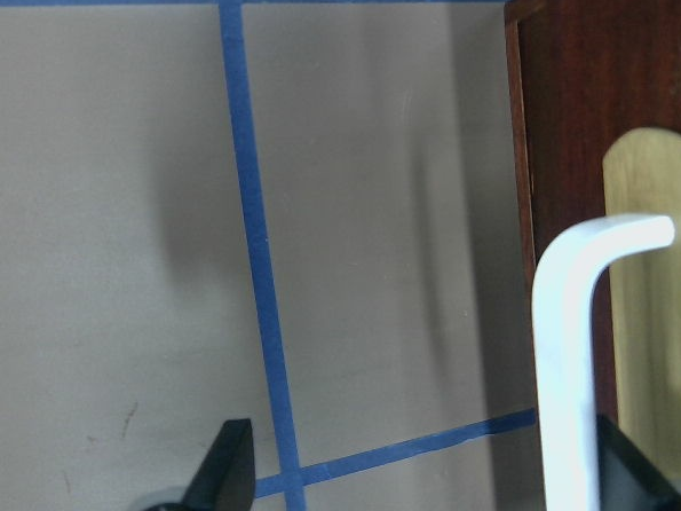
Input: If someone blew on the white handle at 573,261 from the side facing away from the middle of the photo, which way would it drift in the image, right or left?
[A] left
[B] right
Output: [A] left
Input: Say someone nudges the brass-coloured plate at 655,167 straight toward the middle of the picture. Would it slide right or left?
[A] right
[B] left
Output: [B] left
